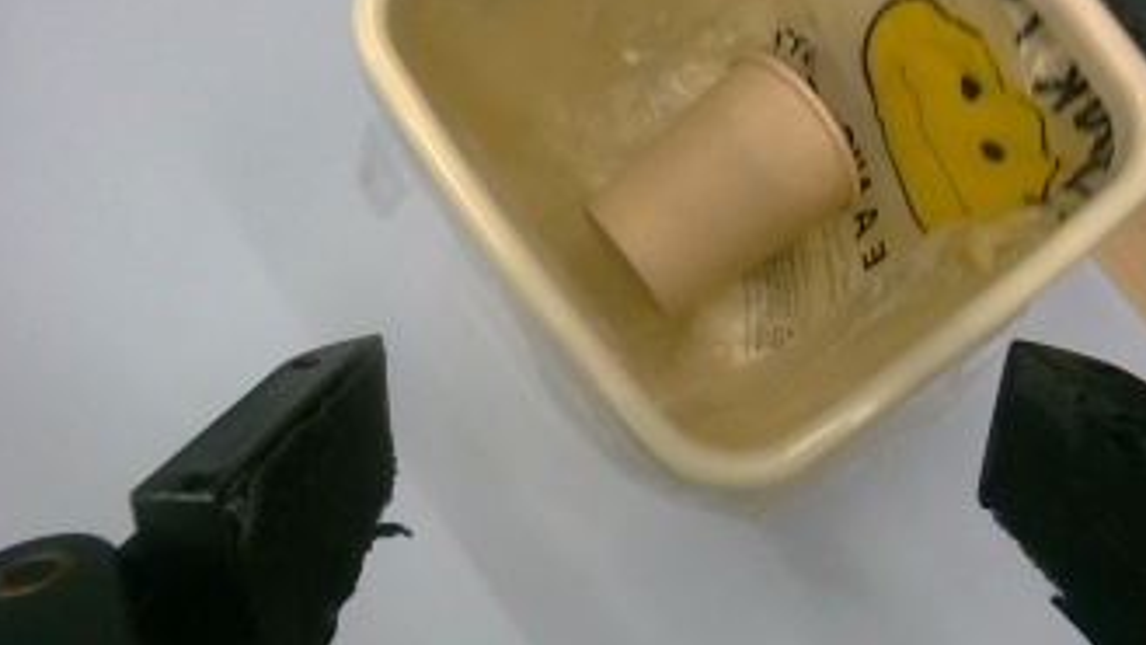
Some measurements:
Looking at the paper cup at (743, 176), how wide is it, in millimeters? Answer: 83 millimeters
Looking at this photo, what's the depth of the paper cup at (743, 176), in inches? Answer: 10.1 inches
